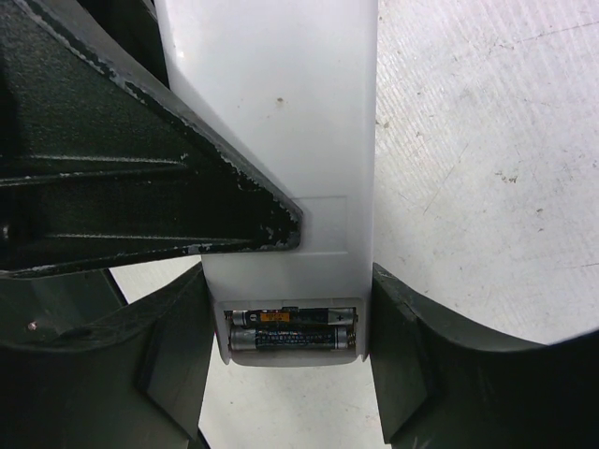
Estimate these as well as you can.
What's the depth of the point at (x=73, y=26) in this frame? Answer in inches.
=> 3.0
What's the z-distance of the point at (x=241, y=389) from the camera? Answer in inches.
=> 10.4
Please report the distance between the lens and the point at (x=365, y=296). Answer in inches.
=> 4.4
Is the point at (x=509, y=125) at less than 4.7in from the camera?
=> No
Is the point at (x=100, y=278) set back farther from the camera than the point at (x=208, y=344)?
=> Yes
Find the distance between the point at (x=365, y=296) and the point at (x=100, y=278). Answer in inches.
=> 9.1
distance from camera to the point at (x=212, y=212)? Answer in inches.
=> 3.9
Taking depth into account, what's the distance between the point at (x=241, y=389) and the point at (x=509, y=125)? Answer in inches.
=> 9.6
